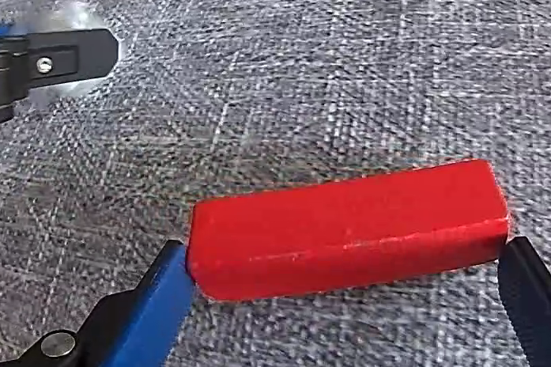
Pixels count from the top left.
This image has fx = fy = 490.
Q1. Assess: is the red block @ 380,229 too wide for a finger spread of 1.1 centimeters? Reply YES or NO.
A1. YES

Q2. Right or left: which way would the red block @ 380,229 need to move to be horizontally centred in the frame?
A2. left

